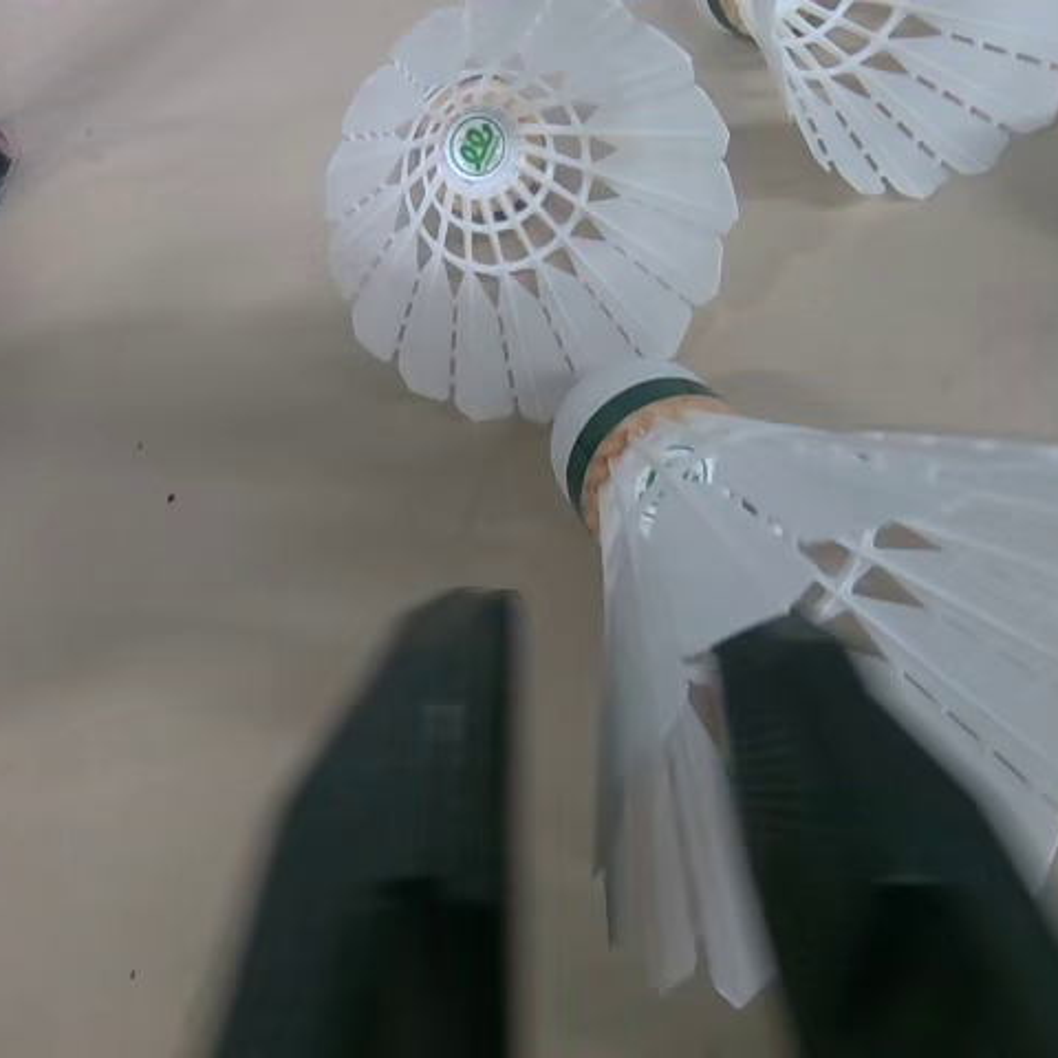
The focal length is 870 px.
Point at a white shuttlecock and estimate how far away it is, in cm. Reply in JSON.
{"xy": [530, 188], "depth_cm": 16.0}
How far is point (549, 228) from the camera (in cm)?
16.0
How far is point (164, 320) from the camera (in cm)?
21.3
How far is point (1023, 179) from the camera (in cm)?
15.1
